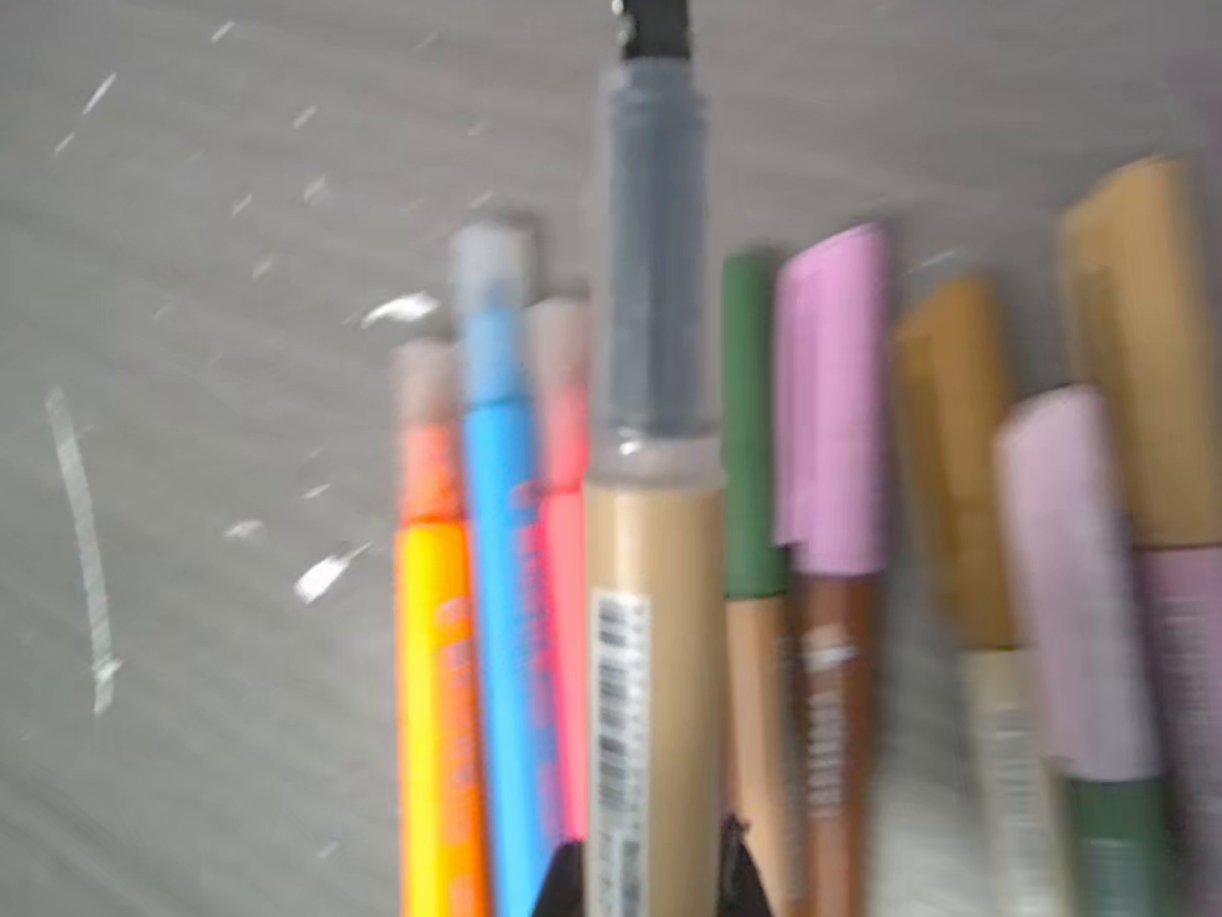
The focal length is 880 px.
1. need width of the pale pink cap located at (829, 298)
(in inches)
roughly 0.8 inches
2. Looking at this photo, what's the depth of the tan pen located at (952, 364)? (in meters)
0.152 meters or so.
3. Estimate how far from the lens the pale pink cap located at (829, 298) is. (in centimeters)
About 15.8 centimeters.
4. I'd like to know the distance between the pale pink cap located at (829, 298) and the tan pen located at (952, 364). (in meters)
Around 0.024 meters, point to point.
